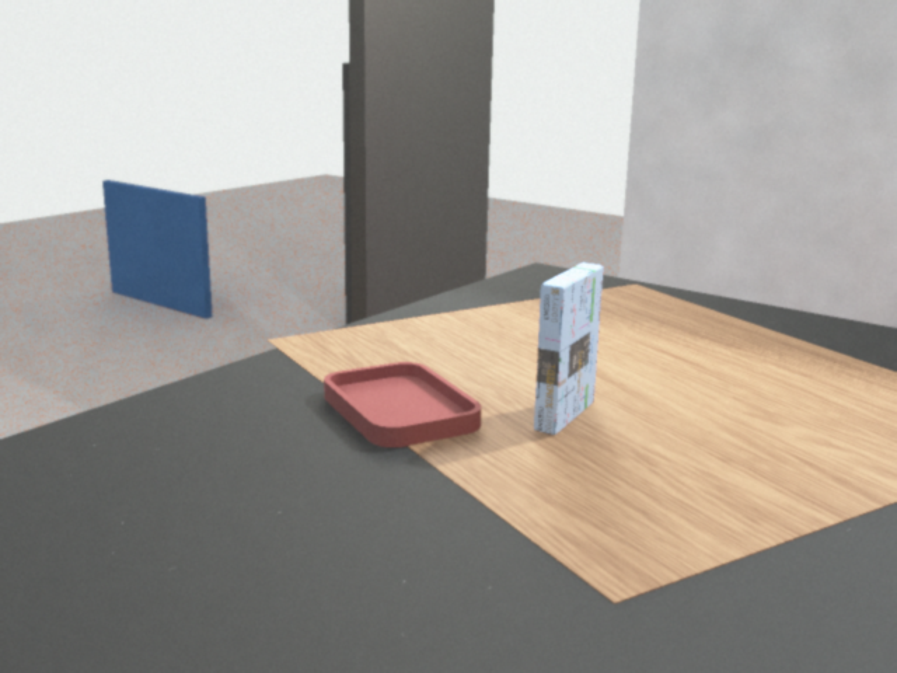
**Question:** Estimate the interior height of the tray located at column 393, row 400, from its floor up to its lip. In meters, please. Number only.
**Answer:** 0.008

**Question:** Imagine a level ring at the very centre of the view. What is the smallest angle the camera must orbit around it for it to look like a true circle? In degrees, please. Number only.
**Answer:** 72

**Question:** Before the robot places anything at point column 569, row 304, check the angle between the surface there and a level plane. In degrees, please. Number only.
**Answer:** 90

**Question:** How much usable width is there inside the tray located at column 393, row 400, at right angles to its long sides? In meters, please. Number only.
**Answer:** 0.058

